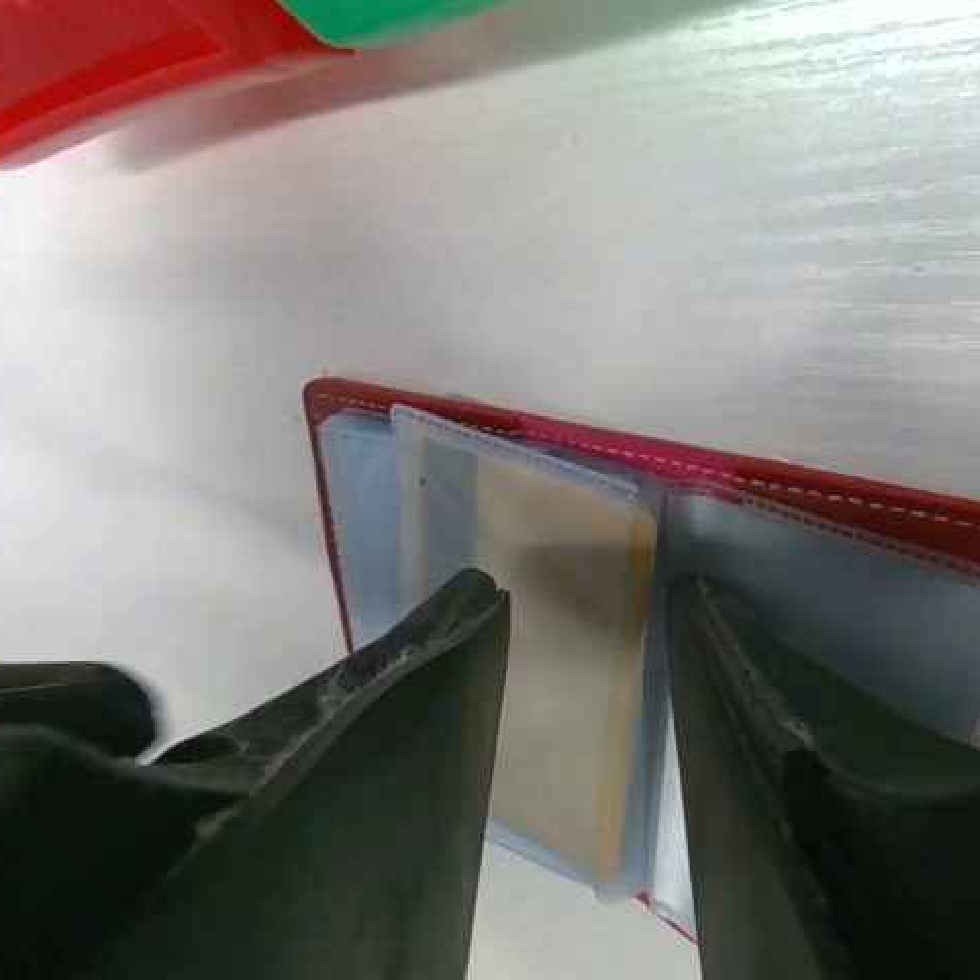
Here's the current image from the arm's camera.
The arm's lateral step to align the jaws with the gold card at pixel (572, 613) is 3 millimeters to the left.
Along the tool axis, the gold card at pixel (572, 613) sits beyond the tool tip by 5 millimeters.
